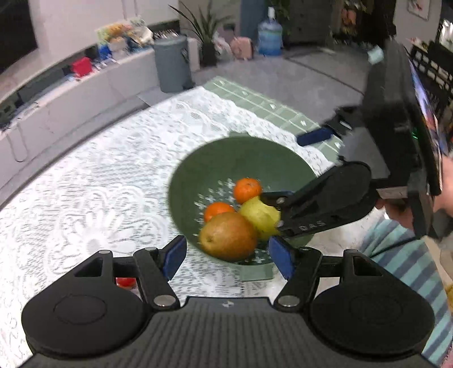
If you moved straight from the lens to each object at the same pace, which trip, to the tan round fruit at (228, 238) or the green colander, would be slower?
The green colander
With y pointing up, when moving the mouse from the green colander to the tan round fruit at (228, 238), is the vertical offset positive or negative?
Negative
